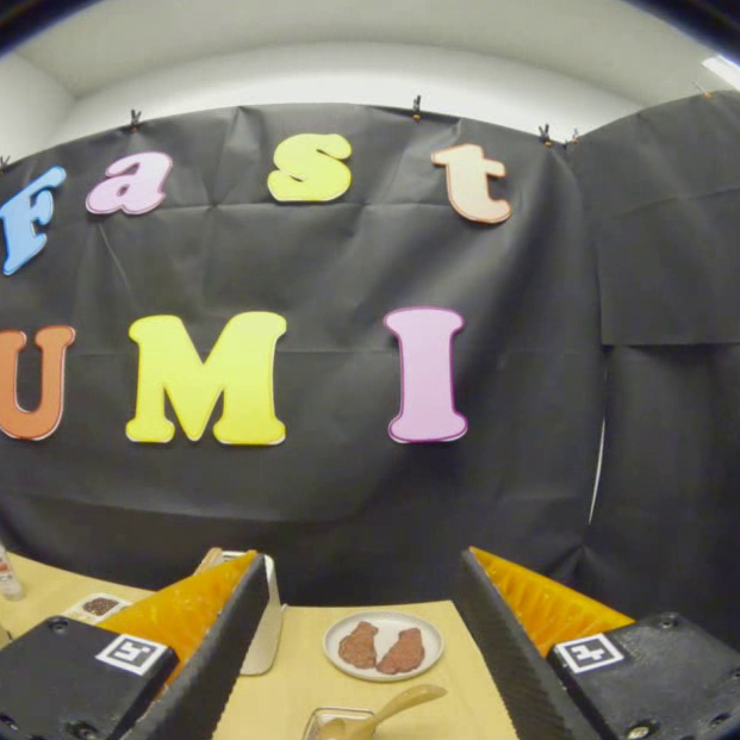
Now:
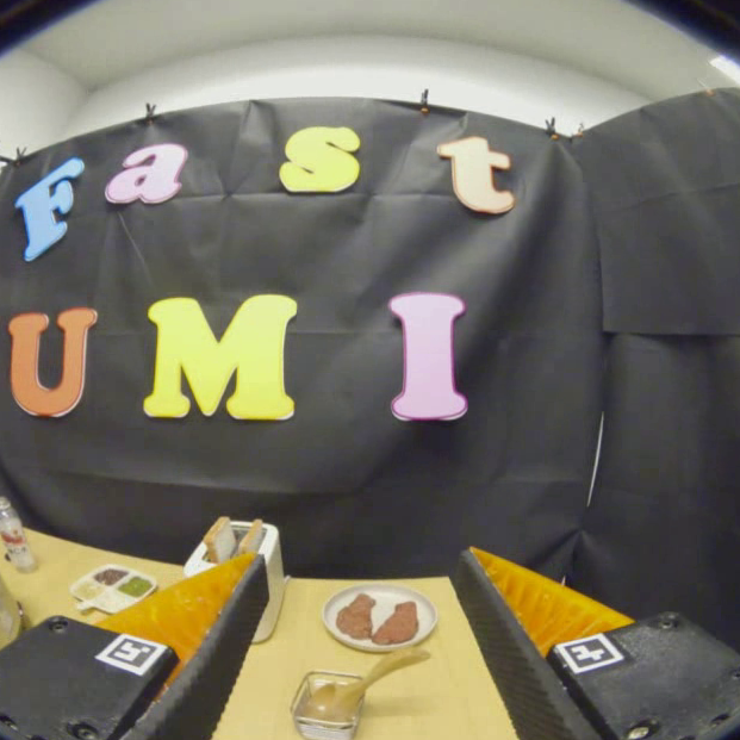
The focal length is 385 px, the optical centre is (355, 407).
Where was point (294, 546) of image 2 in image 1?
[290, 576]
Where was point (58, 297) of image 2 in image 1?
[37, 313]
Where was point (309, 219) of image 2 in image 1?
[298, 230]
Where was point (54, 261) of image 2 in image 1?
[33, 275]
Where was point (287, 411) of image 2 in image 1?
[278, 435]
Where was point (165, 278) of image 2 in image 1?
[147, 293]
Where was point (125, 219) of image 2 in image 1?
[106, 231]
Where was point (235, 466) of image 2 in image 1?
[224, 493]
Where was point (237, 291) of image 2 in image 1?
[223, 307]
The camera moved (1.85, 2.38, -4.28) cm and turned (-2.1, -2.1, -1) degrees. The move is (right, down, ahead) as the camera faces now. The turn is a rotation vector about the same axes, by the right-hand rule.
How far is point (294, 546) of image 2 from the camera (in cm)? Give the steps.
In image 1: (290, 576)
Lens distortion: too large to triangulate
Depth ≈ 88.5 cm
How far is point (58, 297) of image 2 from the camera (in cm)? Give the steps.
In image 1: (37, 313)
Lens distortion: too large to triangulate
Depth ≈ 74.1 cm
